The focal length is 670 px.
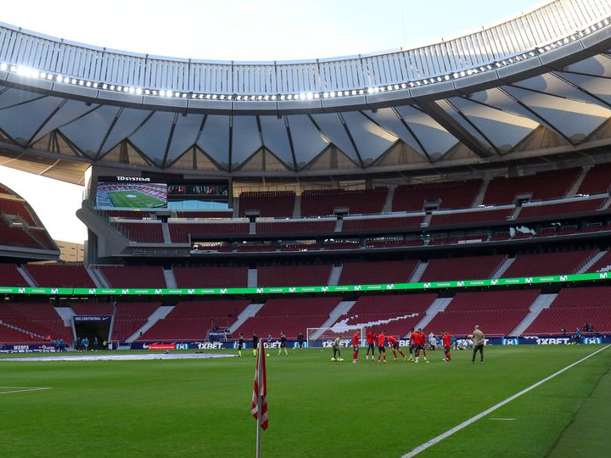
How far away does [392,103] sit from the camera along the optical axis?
187 ft

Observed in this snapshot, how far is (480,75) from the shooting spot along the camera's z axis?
2034 inches

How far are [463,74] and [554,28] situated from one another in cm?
738

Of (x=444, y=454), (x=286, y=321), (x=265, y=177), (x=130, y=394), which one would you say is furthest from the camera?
(x=265, y=177)

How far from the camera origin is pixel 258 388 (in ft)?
22.1

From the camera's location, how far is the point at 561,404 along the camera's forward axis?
12760 mm

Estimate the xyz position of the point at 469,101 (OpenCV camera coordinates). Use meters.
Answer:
(14.18, -11.06, 59.00)

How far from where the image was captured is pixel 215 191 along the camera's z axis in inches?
3109

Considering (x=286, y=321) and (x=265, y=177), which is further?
(x=265, y=177)

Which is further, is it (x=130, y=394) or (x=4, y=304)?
(x=4, y=304)

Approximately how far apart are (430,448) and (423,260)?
66606 millimetres

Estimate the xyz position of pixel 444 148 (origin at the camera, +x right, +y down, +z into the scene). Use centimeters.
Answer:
(1442, -845, 7088)

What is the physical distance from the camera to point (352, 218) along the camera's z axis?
250 feet

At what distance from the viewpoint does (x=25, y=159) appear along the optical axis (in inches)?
2741

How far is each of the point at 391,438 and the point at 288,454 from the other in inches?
67.7

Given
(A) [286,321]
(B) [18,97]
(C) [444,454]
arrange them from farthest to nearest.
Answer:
(A) [286,321] > (B) [18,97] > (C) [444,454]

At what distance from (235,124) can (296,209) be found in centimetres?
1588

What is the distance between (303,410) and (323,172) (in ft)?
211

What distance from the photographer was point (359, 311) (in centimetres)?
6666

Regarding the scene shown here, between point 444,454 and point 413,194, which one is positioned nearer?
point 444,454

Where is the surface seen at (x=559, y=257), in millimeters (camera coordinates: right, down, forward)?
(24324, 2726, 65871)

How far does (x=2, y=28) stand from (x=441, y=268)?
46674 mm

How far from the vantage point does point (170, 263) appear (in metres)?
77.3
